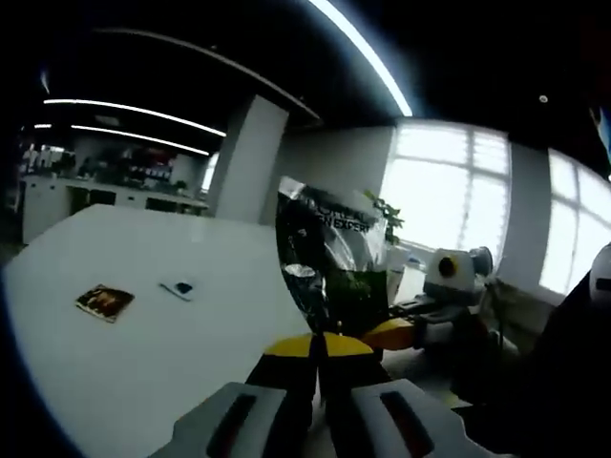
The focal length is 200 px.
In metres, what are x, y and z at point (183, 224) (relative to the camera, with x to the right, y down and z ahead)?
(-0.489, -0.061, 0.640)

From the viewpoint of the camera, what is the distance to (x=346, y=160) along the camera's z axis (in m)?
2.96

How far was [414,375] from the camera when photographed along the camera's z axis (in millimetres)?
167

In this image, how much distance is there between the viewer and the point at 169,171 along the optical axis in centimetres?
394.9

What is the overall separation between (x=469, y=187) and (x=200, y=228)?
268.3cm

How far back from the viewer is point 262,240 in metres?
0.77

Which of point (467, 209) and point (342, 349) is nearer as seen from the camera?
point (342, 349)

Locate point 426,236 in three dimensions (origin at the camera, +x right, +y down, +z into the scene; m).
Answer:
(1.368, -0.061, 2.237)

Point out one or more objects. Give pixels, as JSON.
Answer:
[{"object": "white table", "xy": [143, 324]}]

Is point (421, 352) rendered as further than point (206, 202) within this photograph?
No

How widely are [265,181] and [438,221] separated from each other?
2.53 metres

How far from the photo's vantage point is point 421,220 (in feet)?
7.50

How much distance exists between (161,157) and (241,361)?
562.8cm

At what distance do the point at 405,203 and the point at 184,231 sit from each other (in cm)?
250.3

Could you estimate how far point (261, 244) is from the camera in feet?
2.23

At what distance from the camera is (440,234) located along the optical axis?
2.12 meters

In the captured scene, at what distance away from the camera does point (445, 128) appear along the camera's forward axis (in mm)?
2050
